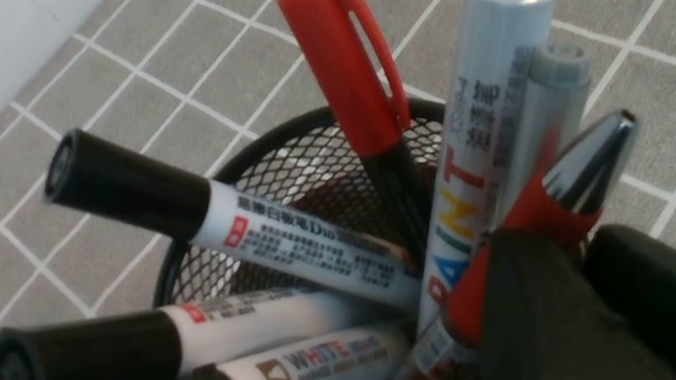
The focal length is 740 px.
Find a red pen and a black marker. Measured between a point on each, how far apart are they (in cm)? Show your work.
Red pen: pixel (317, 0), depth ≈ 14.1 cm
Black marker: pixel (104, 179), depth ≈ 13.6 cm
Difference across the image ≈ 5.2 cm
Depth difference = 14.1 − 13.6 = 0.5 cm
Total distance = √(difference across the image² + depth difference²) = √(5.2² + 0.5²) = 5.2 cm
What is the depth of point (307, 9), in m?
0.14
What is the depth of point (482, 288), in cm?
12.7
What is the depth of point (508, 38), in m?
0.12
